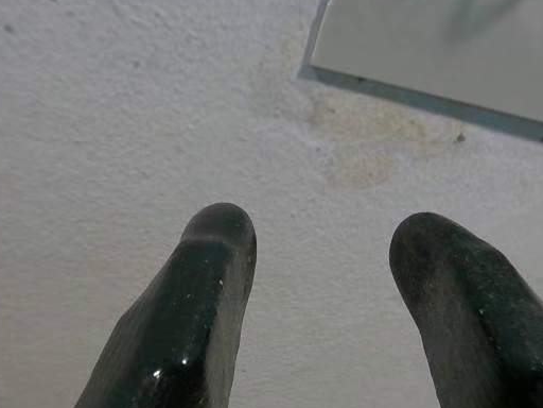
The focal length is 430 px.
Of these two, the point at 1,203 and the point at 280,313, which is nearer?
the point at 1,203

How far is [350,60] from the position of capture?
0.606 feet

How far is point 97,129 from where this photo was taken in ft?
0.59

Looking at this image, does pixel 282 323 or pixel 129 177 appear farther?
pixel 282 323

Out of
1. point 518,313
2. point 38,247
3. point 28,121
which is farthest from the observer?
point 38,247

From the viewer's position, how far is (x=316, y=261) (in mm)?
254

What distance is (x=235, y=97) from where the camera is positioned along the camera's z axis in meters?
0.18

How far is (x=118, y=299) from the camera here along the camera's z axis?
0.23 m

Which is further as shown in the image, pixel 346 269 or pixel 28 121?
pixel 346 269

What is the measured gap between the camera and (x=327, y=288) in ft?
0.89

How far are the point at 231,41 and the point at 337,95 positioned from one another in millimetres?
54

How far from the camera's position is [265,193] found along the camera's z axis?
217mm

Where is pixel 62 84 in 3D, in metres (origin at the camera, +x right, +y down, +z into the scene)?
(-0.080, -0.046, 0.167)

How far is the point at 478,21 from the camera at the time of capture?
187 millimetres

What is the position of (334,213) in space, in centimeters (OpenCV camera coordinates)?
(3.5, 0.5, 23.6)

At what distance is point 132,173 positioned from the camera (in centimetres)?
19.5

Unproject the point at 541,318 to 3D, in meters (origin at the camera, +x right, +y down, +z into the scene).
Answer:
(0.039, 0.016, 0.060)

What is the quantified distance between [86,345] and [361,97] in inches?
7.86

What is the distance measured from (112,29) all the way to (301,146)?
9.4 centimetres

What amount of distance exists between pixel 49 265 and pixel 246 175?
10.3cm

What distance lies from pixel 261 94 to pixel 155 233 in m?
0.09

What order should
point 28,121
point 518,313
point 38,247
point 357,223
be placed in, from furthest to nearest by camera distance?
point 357,223 > point 38,247 > point 28,121 > point 518,313

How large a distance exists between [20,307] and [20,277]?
0.02 meters
